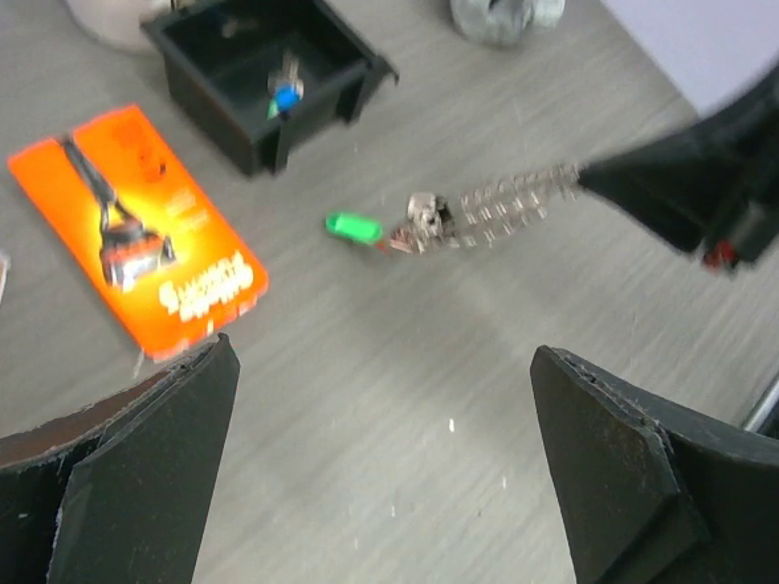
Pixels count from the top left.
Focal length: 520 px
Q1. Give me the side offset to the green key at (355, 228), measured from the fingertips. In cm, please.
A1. left by 3.1 cm

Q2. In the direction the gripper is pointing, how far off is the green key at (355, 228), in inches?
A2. 9.3 in

